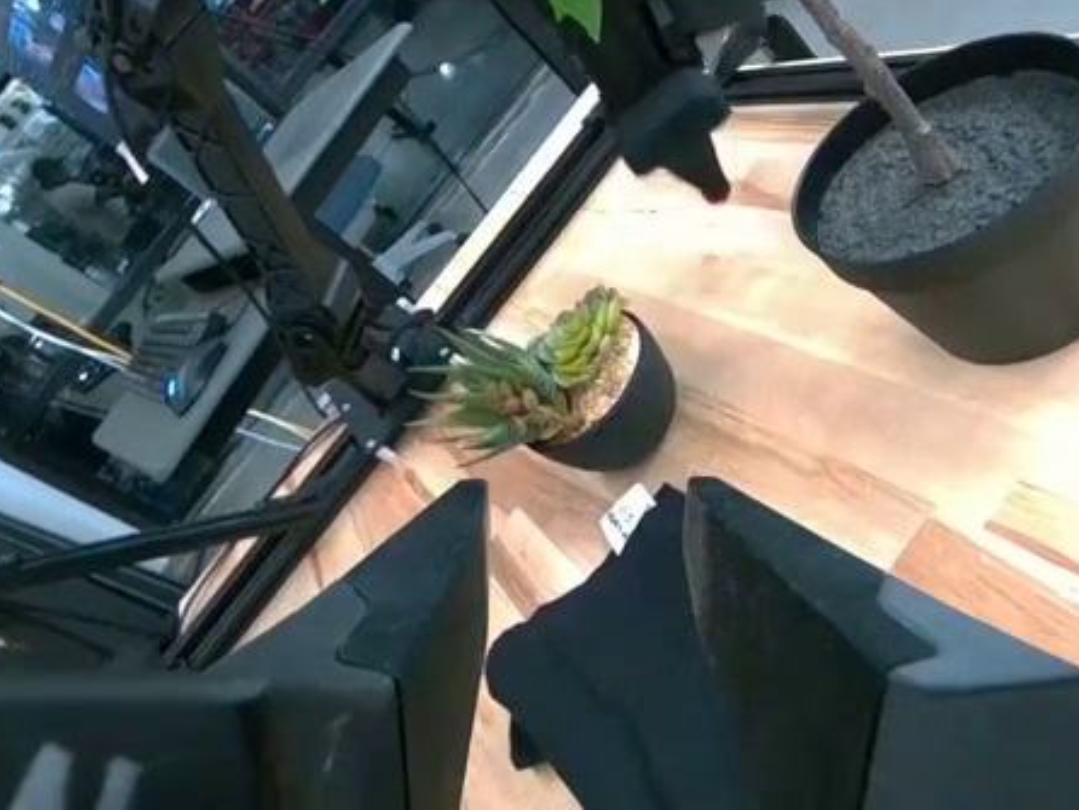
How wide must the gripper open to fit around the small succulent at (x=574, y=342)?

5.9 centimeters

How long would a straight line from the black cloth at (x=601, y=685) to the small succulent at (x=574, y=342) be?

19.1 centimeters

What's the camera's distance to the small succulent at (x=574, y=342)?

46.8 centimeters

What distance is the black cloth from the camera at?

38.1 centimeters

